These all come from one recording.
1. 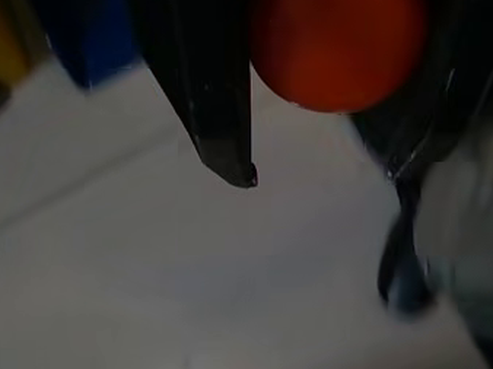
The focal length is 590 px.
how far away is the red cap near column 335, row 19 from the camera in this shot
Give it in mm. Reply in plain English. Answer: Looks like 74 mm.
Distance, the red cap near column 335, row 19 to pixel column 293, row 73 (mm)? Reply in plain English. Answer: My estimate is 9 mm.
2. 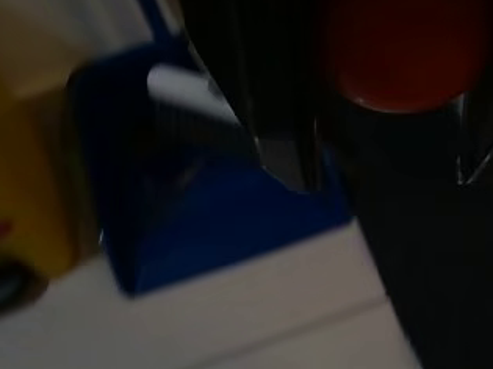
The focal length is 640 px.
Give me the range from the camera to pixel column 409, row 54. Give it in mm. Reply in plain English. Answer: About 76 mm from the camera.
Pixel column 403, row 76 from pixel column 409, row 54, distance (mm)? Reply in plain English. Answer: Around 3 mm, point to point.
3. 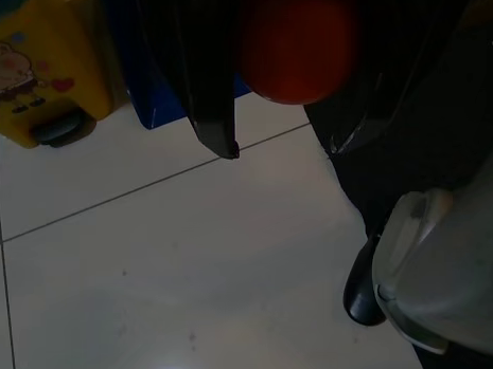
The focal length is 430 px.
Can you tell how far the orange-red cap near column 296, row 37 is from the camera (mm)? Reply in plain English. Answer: It's 75 mm away.
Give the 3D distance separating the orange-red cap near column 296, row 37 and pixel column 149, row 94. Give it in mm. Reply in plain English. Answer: It comes to 700 mm.
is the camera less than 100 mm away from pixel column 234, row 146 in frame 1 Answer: yep
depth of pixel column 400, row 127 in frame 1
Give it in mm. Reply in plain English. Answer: 90 mm, roughly.
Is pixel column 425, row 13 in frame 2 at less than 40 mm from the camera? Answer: nope
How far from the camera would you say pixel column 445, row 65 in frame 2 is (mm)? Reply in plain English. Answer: I'd say 76 mm.
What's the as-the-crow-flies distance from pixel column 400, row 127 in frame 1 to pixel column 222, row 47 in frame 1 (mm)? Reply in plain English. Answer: They're about 33 mm apart.
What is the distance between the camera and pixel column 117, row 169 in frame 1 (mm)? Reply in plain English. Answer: Estimated at 710 mm.
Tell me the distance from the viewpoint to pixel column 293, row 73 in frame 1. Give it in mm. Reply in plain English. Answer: About 79 mm.
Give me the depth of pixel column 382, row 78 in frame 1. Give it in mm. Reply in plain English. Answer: Maybe 79 mm.
